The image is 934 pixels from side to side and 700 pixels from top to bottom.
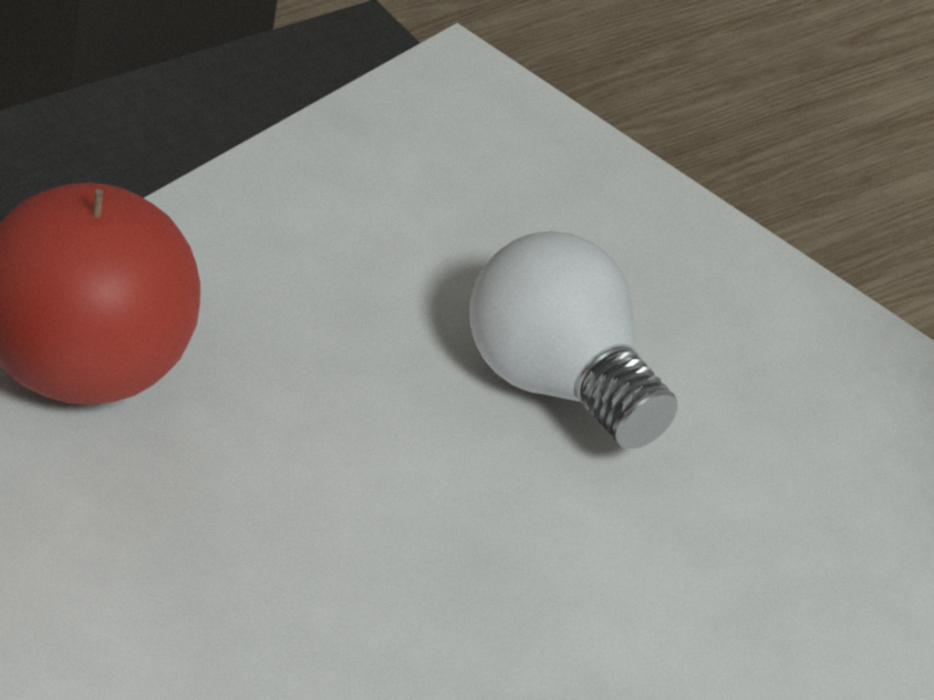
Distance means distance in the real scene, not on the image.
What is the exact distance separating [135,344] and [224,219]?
13.0 centimetres

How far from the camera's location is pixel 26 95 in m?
2.621

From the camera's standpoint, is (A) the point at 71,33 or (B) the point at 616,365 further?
(A) the point at 71,33

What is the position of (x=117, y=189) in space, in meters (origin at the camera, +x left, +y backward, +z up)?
(0.117, -1.112, 0.054)

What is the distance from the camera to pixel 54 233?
108.6 cm

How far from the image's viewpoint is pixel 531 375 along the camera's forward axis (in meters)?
1.139

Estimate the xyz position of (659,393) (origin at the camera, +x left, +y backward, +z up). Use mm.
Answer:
(-64, -1116, -14)

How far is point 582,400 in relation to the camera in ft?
3.731

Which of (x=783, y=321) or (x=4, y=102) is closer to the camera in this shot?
(x=783, y=321)

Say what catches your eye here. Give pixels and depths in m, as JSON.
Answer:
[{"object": "bulb", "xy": [569, 333], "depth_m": 1.127}]

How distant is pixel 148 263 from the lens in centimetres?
108.8

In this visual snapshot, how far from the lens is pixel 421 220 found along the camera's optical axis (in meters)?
1.226

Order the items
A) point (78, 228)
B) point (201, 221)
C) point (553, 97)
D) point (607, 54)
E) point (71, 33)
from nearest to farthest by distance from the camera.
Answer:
point (78, 228) → point (201, 221) → point (553, 97) → point (71, 33) → point (607, 54)

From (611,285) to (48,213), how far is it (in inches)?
7.60

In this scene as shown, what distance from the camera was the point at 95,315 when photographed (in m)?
1.080

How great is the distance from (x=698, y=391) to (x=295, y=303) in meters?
0.146

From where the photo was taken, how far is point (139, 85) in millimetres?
1260

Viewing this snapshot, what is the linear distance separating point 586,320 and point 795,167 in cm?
170.1
